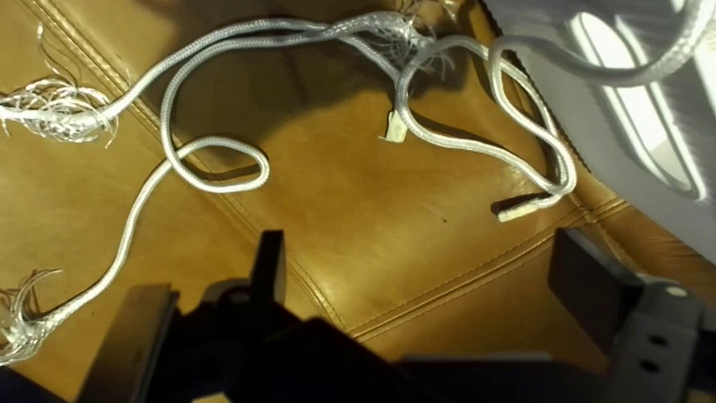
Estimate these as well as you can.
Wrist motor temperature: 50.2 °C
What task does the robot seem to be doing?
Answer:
handling a frayed cord
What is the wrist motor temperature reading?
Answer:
50.2 °C
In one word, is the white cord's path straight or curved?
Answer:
curved
Camera distance of the spot at pixel 260,183?
Answer:
It's about 331 mm away.
Depth reading at the spot @ 593,122?
Answer:
277 mm, roughly.
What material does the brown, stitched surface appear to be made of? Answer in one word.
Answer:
leather
What depth does the camera see the spot at pixel 654,208 at?
Answer:
The depth is 290 mm.
